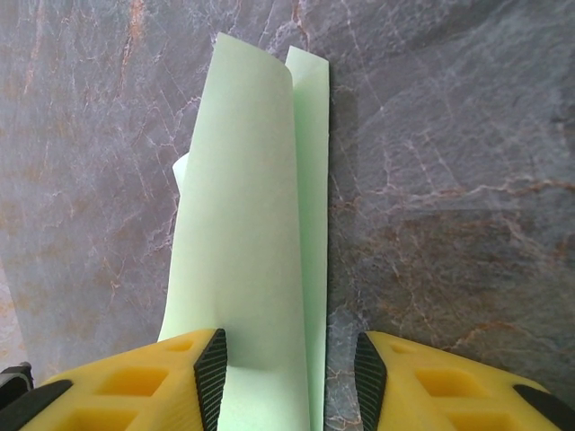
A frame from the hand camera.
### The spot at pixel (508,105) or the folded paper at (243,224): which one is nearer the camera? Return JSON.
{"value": "spot at pixel (508,105)"}

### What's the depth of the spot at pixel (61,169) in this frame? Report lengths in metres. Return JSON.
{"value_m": 0.237}

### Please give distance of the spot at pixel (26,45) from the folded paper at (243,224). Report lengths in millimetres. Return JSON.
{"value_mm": 248}

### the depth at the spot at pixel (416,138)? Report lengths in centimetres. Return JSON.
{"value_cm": 7.3}

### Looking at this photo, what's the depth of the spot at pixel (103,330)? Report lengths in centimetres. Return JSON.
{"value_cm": 24.6}

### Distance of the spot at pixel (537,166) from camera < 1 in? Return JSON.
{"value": false}

